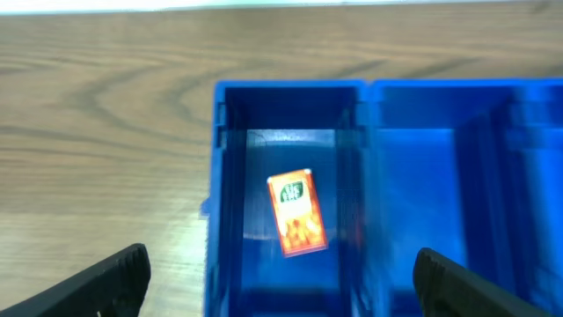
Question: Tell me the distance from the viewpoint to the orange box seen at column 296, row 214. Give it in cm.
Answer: Depth: 22.1 centimetres.

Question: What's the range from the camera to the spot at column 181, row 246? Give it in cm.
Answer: Close to 24.6 centimetres.

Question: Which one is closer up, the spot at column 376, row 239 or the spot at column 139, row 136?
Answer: The nearer one is the spot at column 376, row 239.

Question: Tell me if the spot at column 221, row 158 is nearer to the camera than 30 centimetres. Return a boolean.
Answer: True

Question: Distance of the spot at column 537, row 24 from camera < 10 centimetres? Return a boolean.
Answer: False

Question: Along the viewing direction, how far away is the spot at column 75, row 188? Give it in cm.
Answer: Estimated at 26.2 centimetres.

